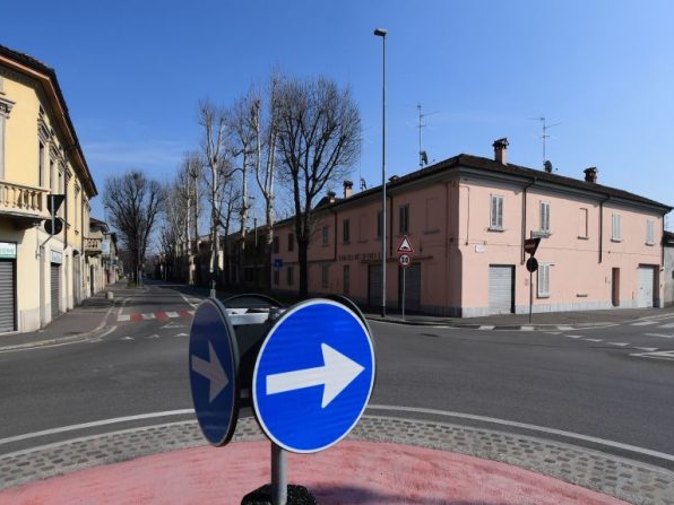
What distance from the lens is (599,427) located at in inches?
218

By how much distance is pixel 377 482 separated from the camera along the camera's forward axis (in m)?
3.76

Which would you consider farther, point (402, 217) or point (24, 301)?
point (402, 217)

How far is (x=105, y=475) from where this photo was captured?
3.84 m

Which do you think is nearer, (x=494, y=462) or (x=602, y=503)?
(x=602, y=503)

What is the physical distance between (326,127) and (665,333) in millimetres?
17422

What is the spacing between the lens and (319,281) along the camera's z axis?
34.9 m

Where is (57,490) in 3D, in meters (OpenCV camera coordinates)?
(-2.12, 1.80, 3.54)

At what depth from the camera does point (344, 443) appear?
184 inches

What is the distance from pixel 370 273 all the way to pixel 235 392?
1041 inches

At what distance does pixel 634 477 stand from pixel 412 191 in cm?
2103

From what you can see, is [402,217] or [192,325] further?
[402,217]

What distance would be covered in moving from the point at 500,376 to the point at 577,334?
9.59m

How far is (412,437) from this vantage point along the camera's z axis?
4.96 metres

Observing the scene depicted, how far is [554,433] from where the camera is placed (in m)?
5.29

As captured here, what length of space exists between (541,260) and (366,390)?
24.5 m

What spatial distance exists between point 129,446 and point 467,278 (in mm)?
18227

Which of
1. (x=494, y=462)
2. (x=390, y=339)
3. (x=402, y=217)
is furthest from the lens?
(x=402, y=217)

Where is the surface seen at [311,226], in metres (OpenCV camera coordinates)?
(-1.61, -1.62, 29.82)

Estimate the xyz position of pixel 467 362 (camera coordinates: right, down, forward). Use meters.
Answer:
(2.61, 2.20, 9.84)

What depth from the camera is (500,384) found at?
7.67 metres

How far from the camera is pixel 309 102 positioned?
25612 millimetres

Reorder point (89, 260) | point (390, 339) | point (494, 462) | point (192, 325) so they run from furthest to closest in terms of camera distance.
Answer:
point (89, 260), point (390, 339), point (494, 462), point (192, 325)
